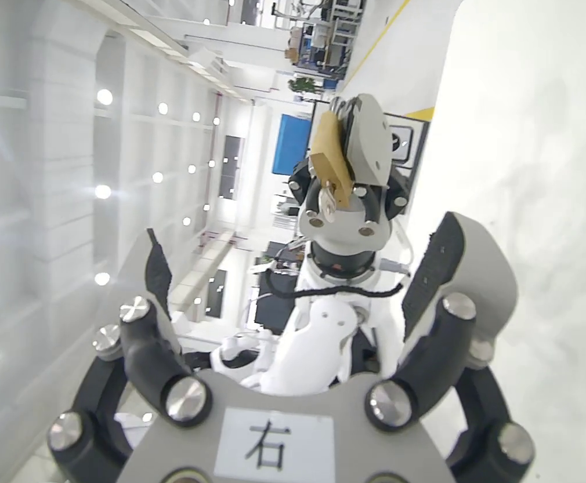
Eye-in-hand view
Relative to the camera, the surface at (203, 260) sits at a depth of 6.32 m.
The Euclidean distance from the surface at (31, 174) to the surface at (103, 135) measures 1.13 m.
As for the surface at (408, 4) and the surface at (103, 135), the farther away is the surface at (103, 135).
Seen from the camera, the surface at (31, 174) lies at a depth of 2.90 m.
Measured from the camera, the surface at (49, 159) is 3.02 m away.
